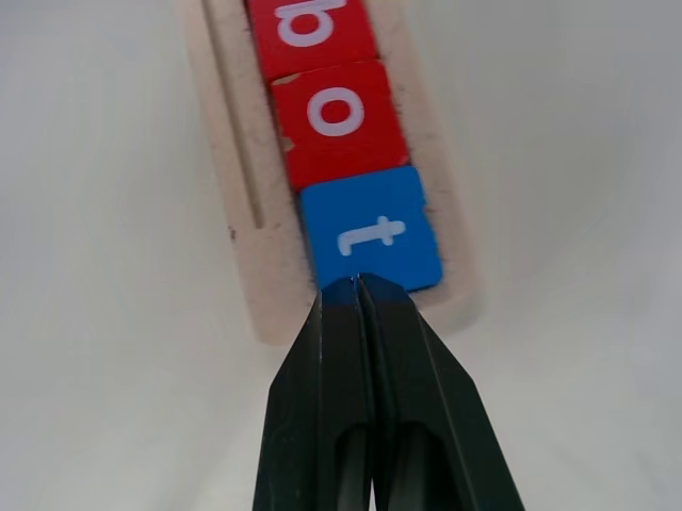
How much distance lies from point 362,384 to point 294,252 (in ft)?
0.18

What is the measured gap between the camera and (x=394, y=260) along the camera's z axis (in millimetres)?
108

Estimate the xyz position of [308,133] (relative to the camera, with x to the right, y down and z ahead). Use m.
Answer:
(-0.007, -0.033, 0.114)

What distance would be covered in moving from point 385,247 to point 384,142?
1.15 inches

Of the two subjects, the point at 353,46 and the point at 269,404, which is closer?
the point at 269,404

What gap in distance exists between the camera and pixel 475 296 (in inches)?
4.44

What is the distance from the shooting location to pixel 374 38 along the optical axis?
121 millimetres

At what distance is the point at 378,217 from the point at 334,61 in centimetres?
4.7

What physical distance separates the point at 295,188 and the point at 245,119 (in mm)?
26

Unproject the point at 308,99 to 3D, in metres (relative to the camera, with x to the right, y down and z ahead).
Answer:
(-0.007, -0.043, 0.116)

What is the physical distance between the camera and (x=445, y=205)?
0.12 meters

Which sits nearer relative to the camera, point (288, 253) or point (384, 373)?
point (384, 373)

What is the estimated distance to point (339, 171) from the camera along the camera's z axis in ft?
0.37

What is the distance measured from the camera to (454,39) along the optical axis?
123mm

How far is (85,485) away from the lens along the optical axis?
11.4cm

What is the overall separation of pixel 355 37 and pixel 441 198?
5.3 cm

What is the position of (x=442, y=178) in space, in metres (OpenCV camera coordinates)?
(0.030, -0.021, 0.116)

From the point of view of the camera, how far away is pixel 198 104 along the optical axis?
0.12m

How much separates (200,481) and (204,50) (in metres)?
0.12

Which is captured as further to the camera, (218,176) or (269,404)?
(218,176)

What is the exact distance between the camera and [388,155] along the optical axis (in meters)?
0.11
